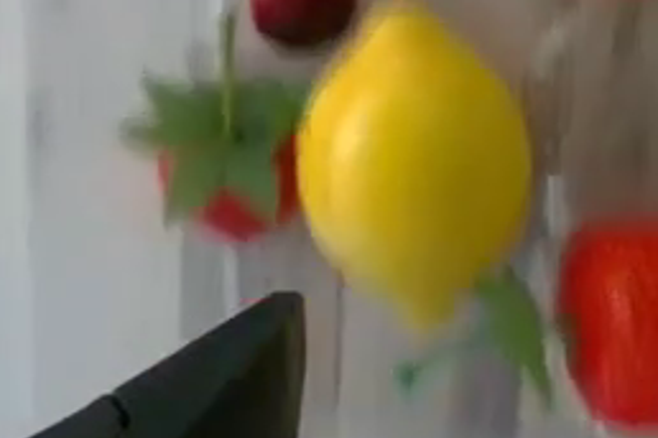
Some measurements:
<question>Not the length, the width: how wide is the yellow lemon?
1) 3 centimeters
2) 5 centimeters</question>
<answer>2</answer>
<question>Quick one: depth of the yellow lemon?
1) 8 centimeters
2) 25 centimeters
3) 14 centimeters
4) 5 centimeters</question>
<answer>3</answer>
